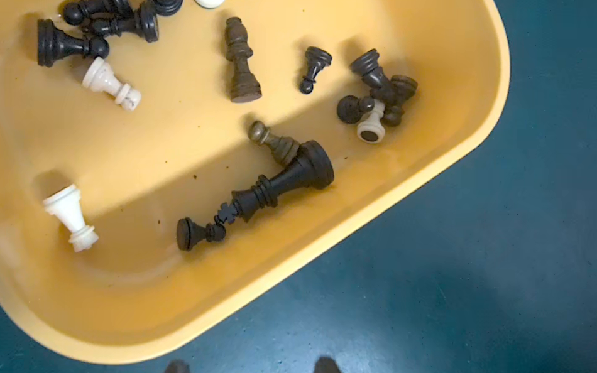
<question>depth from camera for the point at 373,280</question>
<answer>10.0in</answer>
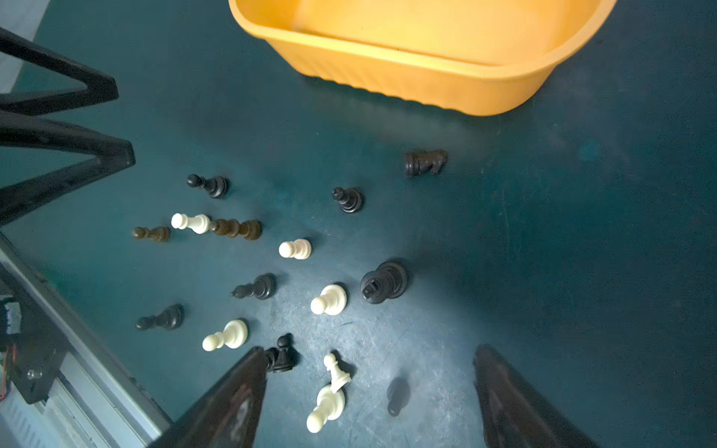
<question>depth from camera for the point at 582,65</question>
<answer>7.0in</answer>
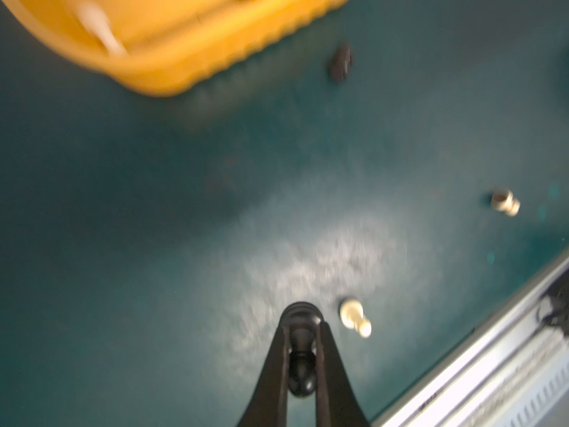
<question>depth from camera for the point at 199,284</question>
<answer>7.6in</answer>
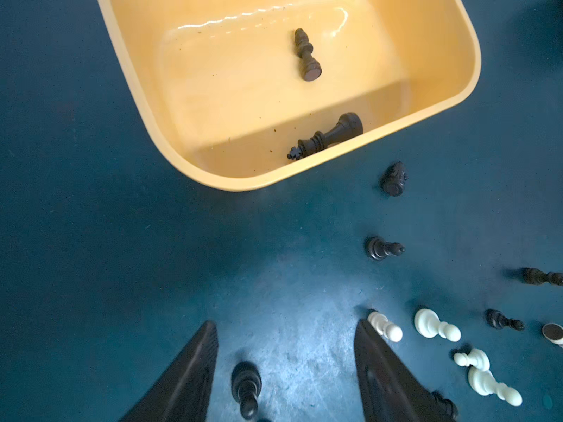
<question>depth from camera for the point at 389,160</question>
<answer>8.6in</answer>
